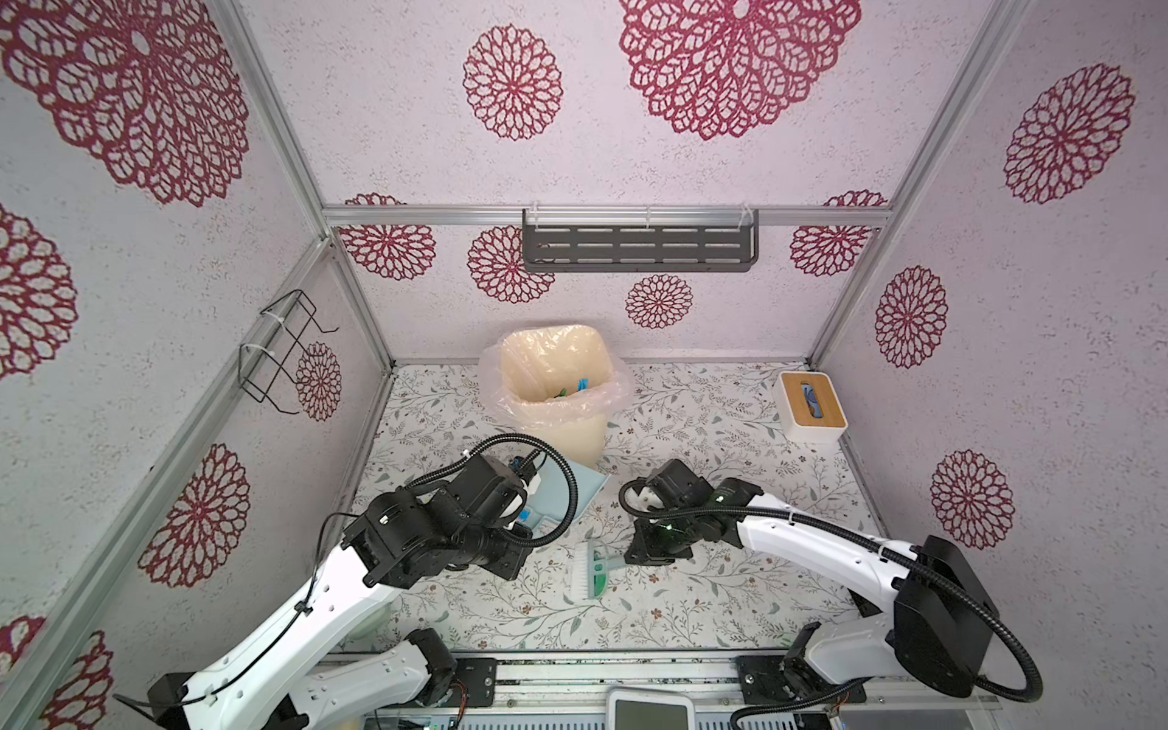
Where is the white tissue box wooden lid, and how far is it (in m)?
(811, 407), 1.111 m
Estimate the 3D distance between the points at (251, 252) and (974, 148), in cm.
125.8
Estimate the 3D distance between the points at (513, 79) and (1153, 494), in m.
1.064
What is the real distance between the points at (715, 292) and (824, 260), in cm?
25.1
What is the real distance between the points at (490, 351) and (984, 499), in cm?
92.0
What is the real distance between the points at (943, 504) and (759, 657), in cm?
46.2
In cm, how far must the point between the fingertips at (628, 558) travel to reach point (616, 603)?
10.8
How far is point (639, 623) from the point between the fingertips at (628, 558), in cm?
13.0
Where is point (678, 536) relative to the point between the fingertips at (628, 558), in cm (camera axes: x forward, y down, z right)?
-11.3, -7.2, 6.4
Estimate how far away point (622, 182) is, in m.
0.908
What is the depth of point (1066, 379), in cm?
63.6
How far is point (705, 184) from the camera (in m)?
0.912
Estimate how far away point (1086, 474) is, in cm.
61.3
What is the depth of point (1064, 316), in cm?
63.5
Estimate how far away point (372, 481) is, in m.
1.004
